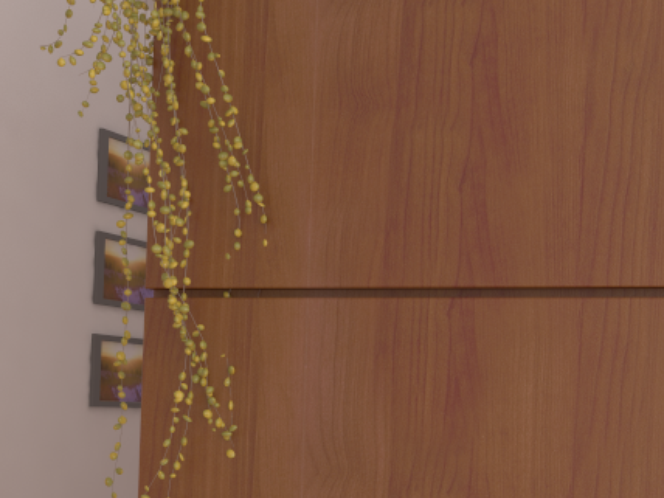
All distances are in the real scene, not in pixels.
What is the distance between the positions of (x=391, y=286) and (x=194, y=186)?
0.26 m

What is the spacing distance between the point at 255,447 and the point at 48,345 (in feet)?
10.3

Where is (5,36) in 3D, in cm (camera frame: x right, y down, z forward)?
(-99, -64, 437)

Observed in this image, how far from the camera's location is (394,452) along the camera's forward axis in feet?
4.61

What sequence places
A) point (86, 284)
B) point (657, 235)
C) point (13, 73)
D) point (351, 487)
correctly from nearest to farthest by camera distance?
1. point (657, 235)
2. point (351, 487)
3. point (13, 73)
4. point (86, 284)

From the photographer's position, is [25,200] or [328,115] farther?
[25,200]

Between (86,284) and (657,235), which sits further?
(86,284)

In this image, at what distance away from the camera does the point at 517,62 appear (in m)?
1.40

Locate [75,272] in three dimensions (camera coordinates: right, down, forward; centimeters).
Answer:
(-85, 8, 466)

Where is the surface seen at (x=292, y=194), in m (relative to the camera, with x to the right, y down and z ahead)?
(-0.04, -0.06, 1.49)

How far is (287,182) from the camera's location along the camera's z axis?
149 cm

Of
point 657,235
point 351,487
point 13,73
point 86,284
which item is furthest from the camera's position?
point 86,284

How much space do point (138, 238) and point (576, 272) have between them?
3786mm

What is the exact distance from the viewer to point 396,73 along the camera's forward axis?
4.77ft

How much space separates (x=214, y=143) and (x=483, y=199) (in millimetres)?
298

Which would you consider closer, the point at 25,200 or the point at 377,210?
the point at 377,210

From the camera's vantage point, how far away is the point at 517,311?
137cm

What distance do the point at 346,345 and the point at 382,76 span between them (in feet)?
0.93

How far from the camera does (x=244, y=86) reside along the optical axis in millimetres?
1526

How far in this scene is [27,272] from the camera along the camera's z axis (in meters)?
4.42

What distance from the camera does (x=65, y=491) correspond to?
4.57 m

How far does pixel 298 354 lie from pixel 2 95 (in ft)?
10.1

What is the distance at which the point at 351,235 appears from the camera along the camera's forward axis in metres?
1.45
